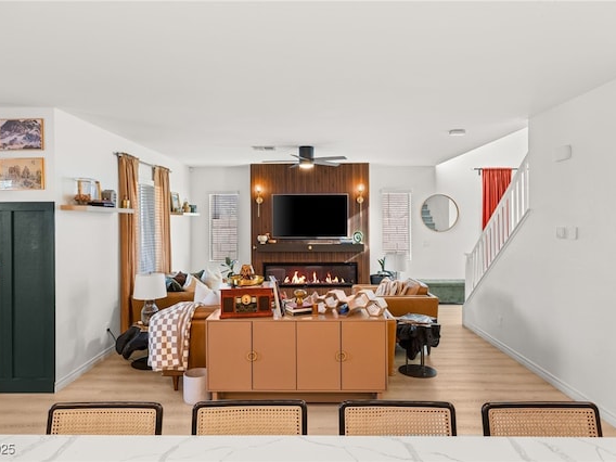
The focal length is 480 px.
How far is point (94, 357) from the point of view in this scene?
518cm

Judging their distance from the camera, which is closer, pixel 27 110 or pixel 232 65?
pixel 232 65

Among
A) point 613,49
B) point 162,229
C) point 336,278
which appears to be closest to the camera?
point 613,49

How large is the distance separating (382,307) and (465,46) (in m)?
2.22

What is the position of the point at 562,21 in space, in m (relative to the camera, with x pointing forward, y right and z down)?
(2.51, 1.32, -1.09)

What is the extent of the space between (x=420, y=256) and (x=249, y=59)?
700 cm

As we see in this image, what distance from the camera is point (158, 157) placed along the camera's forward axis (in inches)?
293

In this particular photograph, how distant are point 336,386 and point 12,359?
3009 millimetres

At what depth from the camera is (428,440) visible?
1494 millimetres

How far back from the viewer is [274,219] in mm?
8905

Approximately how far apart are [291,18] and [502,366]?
4355 millimetres

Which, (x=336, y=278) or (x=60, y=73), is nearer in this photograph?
(x=60, y=73)

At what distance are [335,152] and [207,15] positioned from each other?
5.10 metres

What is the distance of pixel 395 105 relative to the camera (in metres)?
4.36

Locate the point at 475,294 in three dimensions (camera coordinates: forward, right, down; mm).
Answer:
(6749, 2347, 889)

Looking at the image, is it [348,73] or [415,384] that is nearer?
[348,73]

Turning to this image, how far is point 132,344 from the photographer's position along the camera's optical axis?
15.9ft

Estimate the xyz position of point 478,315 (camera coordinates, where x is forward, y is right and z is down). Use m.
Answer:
(6.66, 2.36, 1.16)

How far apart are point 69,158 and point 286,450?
4.18 meters

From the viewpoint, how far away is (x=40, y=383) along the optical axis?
4371mm

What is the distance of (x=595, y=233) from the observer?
3926 millimetres

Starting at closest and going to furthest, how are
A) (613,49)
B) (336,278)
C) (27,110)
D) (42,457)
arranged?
(42,457)
(613,49)
(27,110)
(336,278)

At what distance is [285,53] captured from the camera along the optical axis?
296 cm
